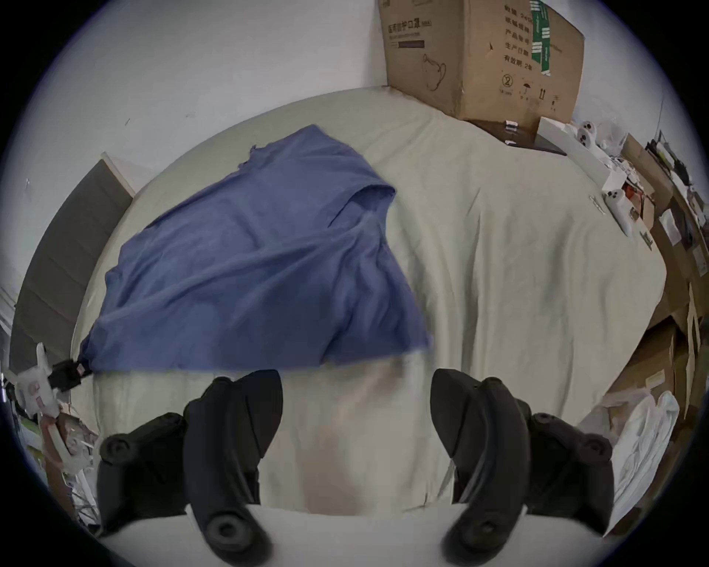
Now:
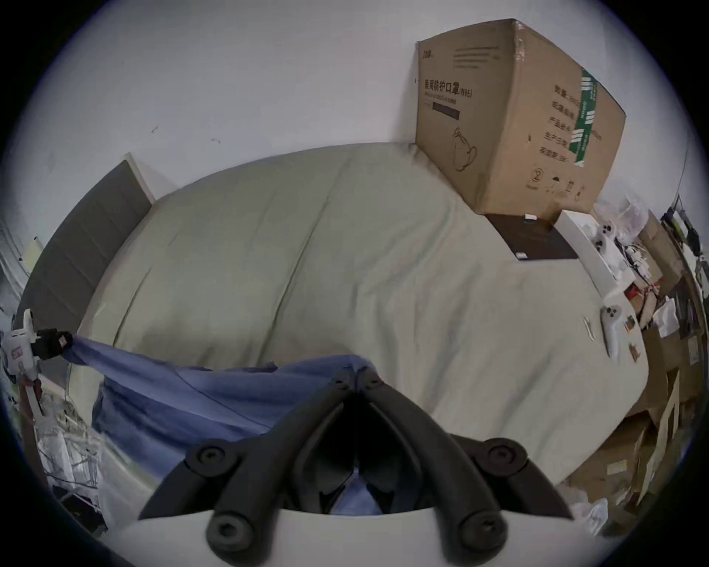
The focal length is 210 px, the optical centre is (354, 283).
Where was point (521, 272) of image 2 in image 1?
[514, 152]
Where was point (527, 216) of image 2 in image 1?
[508, 122]
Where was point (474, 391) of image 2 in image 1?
[509, 232]
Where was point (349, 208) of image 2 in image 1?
[332, 125]
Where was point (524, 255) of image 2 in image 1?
[513, 142]
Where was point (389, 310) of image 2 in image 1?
[391, 174]
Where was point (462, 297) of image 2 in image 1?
[463, 162]
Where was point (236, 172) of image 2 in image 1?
[213, 139]
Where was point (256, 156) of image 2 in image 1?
[231, 123]
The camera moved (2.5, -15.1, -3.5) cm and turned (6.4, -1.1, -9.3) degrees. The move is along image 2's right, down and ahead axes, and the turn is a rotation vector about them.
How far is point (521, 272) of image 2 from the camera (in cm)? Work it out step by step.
Same point in image 1: (514, 152)
Lens distortion: too large to triangulate
Estimated depth ≈ 33.4 cm
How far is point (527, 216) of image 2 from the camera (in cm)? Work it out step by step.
Same point in image 1: (508, 122)
Lens distortion: too large to triangulate
Estimated depth ≈ 44.0 cm
